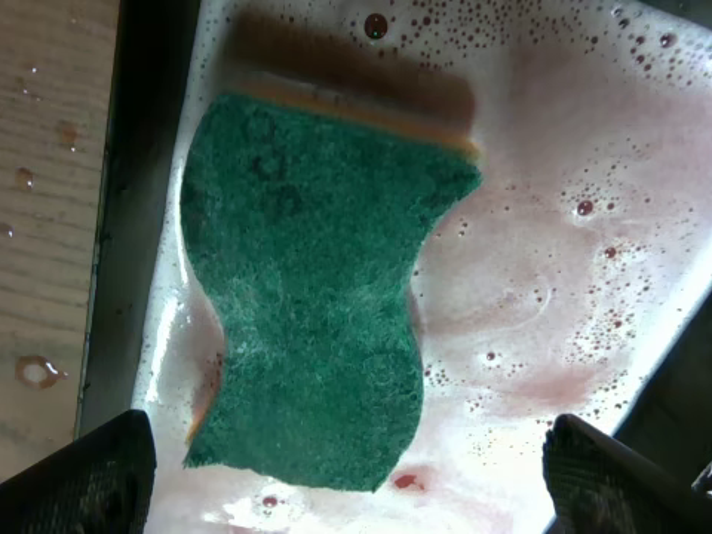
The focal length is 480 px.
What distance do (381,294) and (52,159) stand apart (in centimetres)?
10.5

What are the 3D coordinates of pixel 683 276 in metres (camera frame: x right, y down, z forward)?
(0.108, 0.003, 0.159)

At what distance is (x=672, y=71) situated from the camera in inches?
5.26

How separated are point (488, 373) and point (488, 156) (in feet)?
0.254

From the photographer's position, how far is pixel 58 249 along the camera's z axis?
0.499 feet

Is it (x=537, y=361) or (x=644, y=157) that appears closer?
(x=644, y=157)

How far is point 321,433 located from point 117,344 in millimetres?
70

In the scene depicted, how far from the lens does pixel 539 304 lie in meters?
0.162

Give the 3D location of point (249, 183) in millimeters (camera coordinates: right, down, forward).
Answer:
(-27, -22, 124)

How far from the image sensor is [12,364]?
169 mm

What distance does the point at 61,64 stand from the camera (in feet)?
0.427

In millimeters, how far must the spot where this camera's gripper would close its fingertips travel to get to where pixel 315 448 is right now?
74

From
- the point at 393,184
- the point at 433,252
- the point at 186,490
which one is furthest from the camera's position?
the point at 186,490

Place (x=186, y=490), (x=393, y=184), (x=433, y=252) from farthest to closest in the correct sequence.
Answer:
1. (x=186, y=490)
2. (x=433, y=252)
3. (x=393, y=184)

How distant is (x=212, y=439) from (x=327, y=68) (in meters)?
0.125

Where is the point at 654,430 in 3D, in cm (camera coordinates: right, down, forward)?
(10.6, 5.8, 17.1)

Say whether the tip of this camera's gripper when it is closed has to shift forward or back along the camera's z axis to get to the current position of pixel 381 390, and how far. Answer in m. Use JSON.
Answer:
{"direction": "forward", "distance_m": 0.057}

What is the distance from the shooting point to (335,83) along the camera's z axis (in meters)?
0.132

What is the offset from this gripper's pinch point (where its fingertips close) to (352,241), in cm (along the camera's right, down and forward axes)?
(0.1, -4.1, 3.5)

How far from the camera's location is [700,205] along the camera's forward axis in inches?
5.89

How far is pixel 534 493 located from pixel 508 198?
0.130 m

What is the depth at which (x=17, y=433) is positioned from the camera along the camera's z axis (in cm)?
18.2

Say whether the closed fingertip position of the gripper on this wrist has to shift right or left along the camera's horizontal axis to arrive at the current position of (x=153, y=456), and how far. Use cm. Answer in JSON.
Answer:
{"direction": "left", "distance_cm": 4.1}

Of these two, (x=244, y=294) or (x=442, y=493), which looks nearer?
(x=244, y=294)

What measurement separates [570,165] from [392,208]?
0.189 feet

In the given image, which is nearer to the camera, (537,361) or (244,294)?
(244,294)

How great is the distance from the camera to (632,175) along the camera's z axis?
0.474ft
